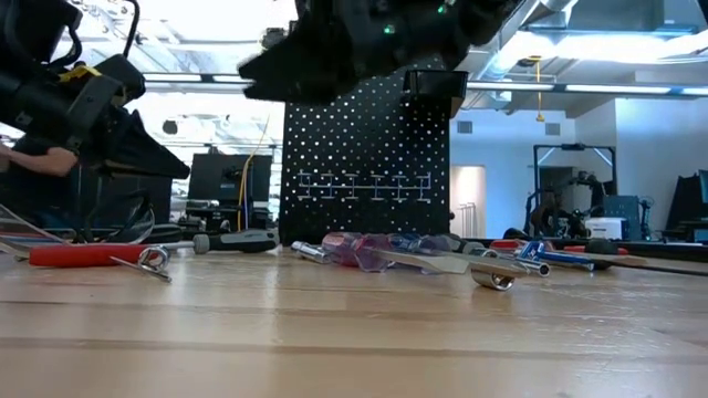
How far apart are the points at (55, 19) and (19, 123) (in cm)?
10.3
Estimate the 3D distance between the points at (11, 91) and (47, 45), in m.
0.053
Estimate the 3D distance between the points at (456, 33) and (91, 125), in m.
0.333
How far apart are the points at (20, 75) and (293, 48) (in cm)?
26.3
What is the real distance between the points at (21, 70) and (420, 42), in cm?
37.5
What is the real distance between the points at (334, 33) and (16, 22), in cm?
28.7
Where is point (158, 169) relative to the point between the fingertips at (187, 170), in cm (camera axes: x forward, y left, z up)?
-2.5, 1.9, -0.1
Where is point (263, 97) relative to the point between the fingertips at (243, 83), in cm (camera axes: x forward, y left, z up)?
3.3, -1.0, -0.4
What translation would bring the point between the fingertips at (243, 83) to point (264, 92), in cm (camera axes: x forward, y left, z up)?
3.3, -1.1, 0.2
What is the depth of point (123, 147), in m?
0.364
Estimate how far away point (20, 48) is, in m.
0.333
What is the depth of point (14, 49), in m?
0.330
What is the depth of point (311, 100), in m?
0.375
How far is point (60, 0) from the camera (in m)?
0.332
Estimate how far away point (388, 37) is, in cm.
32.6
